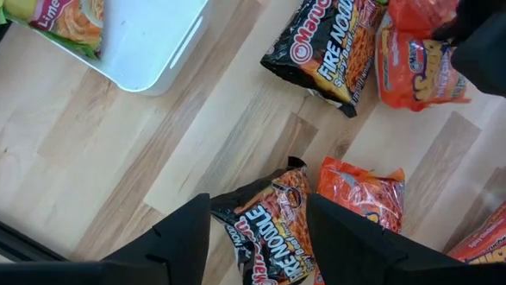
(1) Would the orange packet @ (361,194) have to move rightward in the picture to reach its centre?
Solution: no
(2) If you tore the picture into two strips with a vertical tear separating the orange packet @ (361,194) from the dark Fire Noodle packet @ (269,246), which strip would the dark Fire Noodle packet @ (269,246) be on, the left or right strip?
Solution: left
